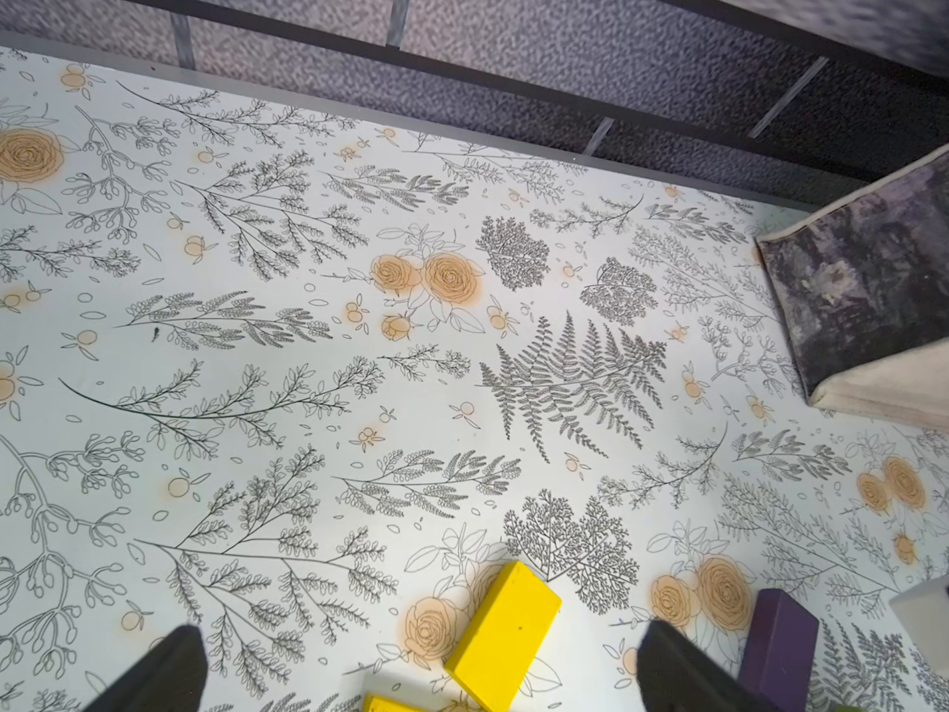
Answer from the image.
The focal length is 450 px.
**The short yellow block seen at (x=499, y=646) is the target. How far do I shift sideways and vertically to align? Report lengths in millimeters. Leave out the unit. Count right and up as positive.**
+41, -111

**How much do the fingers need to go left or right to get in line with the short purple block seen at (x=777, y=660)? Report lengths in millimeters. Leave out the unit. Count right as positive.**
+204

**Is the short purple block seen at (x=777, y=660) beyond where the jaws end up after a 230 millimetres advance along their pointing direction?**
no

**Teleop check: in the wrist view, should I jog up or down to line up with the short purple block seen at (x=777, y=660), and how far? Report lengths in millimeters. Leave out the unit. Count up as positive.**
-151

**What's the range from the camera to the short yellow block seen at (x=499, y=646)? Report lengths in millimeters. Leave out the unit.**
214

